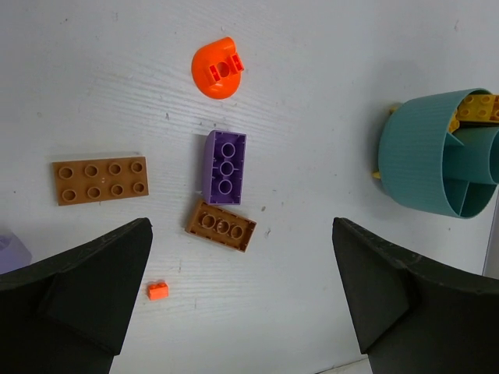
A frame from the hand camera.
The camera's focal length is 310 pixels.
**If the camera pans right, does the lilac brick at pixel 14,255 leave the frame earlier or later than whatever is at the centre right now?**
Earlier.

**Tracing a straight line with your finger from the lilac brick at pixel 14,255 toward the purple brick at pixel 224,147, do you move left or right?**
Right.

